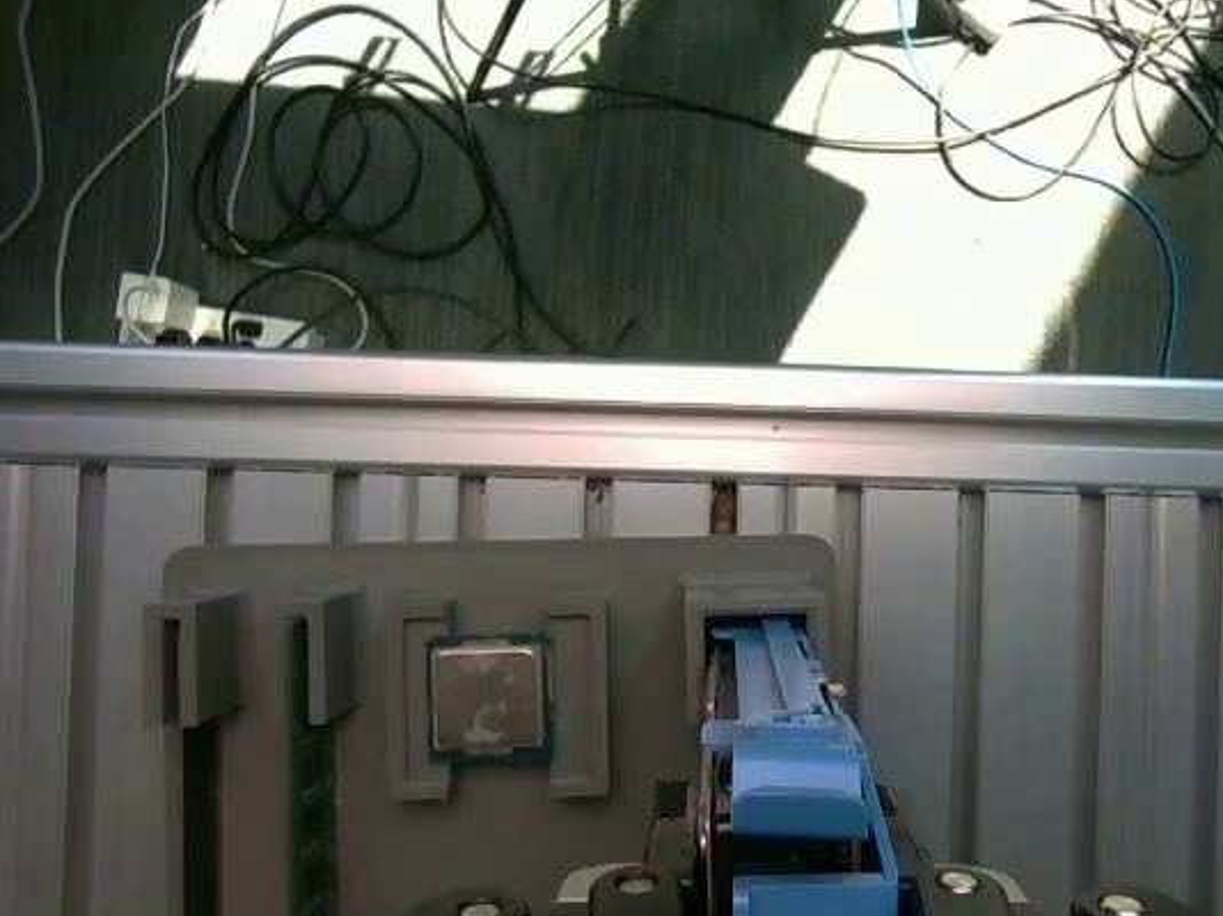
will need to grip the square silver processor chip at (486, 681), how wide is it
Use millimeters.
About 33 millimeters across.
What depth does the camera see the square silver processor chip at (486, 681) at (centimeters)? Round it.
Approximately 27 centimeters.
